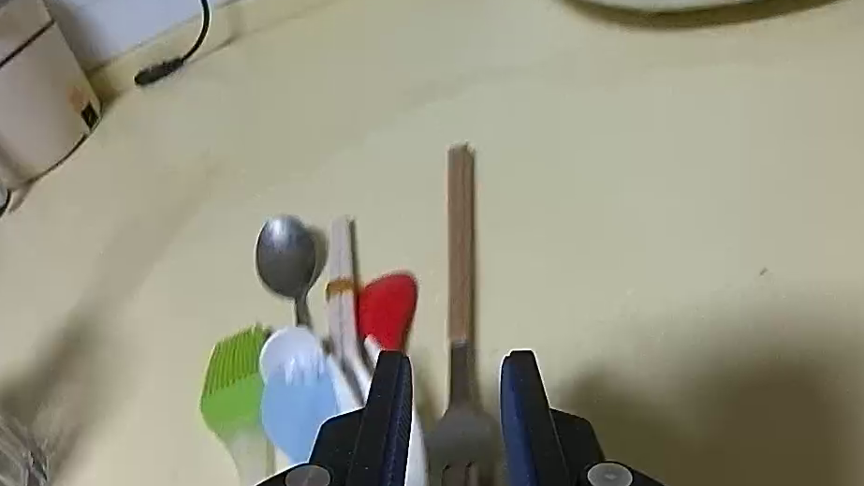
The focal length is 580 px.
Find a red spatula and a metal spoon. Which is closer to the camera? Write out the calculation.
Red spatula: pixel (388, 301), depth ≈ 21.3 cm
Metal spoon: pixel (286, 256), depth ≈ 24.2 cm
Depths: 21.3 < 24.2
Closer: red spatula
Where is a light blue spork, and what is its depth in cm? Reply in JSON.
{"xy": [295, 400], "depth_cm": 17.2}
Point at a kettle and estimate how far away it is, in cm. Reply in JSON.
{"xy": [15, 92], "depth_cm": 46.6}
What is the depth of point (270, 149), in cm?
35.8
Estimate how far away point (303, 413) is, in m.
0.169
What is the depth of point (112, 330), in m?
0.268
